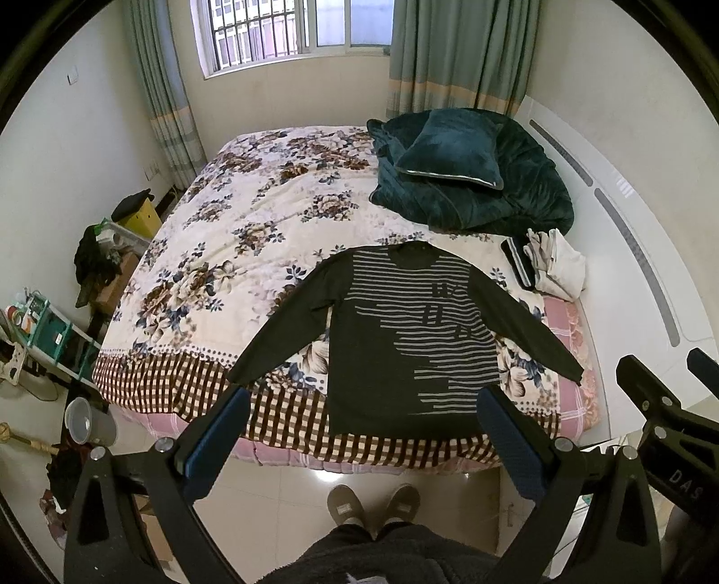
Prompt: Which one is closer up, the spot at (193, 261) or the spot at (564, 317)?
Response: the spot at (564, 317)

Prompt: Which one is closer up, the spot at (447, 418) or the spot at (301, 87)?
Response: the spot at (447, 418)

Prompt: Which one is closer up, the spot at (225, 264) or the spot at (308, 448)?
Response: the spot at (308, 448)

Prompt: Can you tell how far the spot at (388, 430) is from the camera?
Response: 309 millimeters

